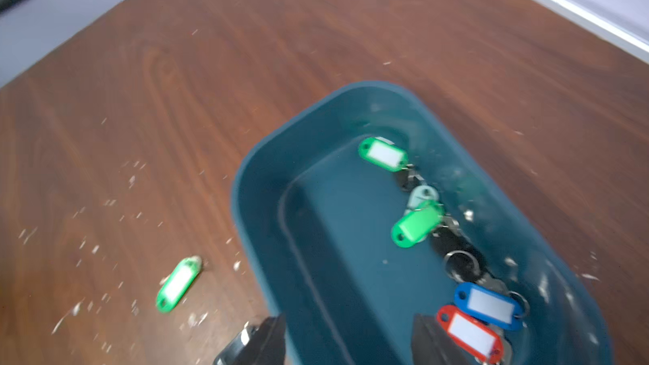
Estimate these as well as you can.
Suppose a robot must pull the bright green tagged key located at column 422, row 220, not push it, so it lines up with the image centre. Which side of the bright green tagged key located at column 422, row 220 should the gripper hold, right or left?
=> left
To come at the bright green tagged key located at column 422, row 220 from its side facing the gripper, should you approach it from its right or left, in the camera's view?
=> left
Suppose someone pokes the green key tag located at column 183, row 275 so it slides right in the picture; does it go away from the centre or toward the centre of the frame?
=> toward the centre
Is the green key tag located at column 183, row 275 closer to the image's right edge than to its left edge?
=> no
